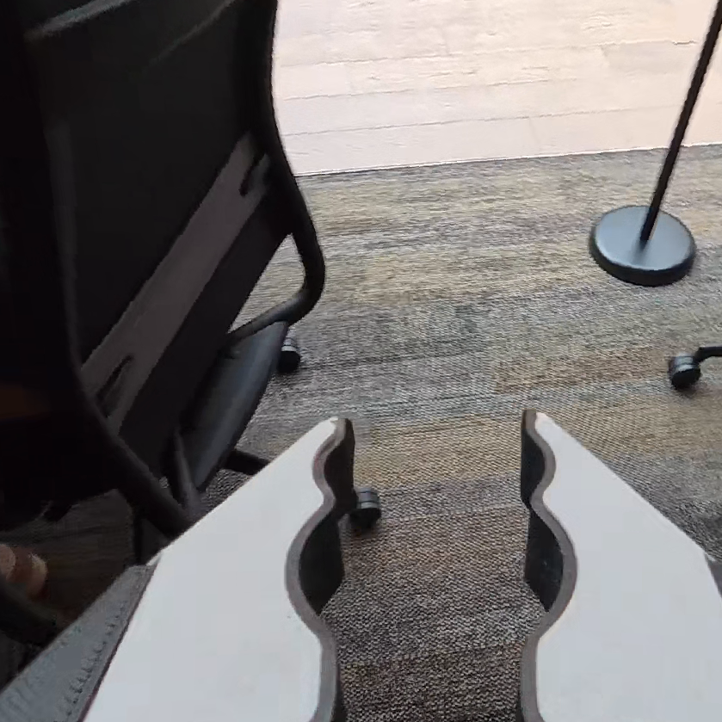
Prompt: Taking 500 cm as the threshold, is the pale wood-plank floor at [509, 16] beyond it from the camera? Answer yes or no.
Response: no

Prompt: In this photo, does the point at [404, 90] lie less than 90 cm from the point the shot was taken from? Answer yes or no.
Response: no

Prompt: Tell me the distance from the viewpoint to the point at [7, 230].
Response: Somewhere near 49.0 cm.

